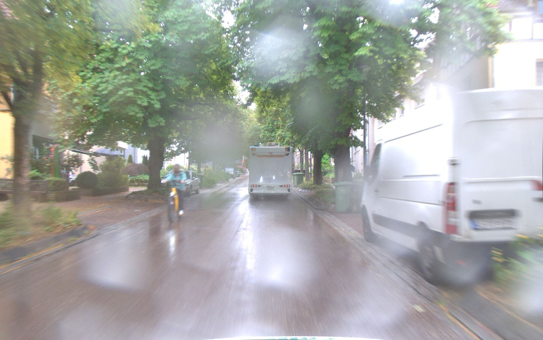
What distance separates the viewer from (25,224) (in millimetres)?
8807

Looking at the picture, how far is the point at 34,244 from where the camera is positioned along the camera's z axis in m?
8.43

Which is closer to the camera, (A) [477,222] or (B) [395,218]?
(A) [477,222]

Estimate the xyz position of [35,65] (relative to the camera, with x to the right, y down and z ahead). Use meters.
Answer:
(-5.72, -2.31, 10.86)

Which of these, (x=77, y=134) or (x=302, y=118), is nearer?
(x=77, y=134)

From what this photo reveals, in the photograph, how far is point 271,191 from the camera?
2284 cm

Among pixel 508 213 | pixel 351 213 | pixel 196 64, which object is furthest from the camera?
pixel 196 64

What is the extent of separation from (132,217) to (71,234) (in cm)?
496

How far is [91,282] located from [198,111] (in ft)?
75.3

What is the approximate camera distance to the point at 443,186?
5849 millimetres

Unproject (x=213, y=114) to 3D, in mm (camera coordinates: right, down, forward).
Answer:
(-3684, -3004, 27179)

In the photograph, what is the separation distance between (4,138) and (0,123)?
0.67m

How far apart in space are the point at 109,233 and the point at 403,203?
7.46m

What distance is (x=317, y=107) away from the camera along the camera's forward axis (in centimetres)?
2085

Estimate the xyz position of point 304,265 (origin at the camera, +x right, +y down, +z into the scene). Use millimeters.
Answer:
(455, 1517, 7398)

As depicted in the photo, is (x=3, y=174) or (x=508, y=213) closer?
(x=508, y=213)

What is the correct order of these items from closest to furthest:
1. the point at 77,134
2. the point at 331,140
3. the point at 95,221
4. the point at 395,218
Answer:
the point at 395,218 → the point at 95,221 → the point at 77,134 → the point at 331,140

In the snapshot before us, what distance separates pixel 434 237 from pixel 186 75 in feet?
63.4

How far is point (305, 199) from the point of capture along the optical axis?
22993mm

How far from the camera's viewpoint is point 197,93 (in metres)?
25.5

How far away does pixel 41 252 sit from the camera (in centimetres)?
827

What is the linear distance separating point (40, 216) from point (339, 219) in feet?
27.1

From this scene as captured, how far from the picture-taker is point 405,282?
6.58m
